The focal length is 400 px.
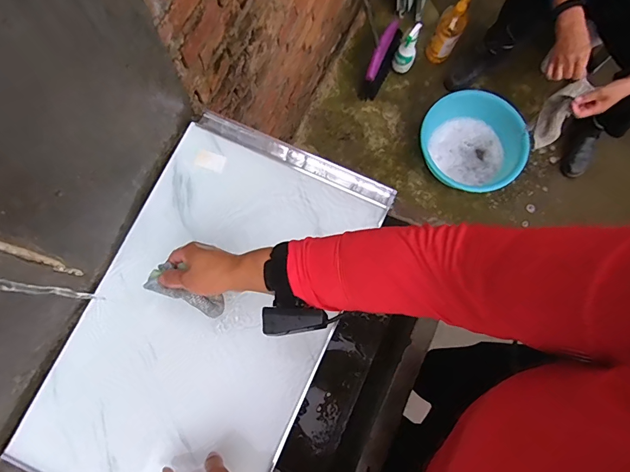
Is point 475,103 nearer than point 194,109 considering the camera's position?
No

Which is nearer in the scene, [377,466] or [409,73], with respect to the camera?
[377,466]

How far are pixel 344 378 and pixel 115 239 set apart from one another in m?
0.50

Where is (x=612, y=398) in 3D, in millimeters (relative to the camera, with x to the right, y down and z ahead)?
(148, 82, 201)

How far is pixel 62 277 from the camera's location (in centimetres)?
52.1

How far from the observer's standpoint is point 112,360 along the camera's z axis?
580 millimetres

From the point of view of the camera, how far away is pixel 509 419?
0.862 feet

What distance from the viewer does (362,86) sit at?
5.370ft

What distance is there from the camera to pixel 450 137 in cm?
165.0

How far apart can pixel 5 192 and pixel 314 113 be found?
1308 mm

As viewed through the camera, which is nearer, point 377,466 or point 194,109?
point 377,466

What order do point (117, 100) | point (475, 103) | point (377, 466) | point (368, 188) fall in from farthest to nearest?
point (475, 103)
point (368, 188)
point (377, 466)
point (117, 100)

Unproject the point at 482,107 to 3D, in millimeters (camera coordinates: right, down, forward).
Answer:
(615, -469, 1554)

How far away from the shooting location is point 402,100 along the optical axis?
5.315 ft

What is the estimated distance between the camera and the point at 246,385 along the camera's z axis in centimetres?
59.9

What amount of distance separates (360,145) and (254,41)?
76.7cm

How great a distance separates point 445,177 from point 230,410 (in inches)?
46.86

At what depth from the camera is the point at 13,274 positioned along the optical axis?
16.90 inches

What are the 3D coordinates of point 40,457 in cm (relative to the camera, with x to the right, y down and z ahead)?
(-40.0, 32.3, 52.8)

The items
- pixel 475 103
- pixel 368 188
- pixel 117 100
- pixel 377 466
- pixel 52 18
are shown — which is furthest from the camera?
pixel 475 103

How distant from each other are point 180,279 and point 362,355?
447 millimetres

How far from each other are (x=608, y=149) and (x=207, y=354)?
1.65 meters

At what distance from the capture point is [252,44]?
86.0 cm
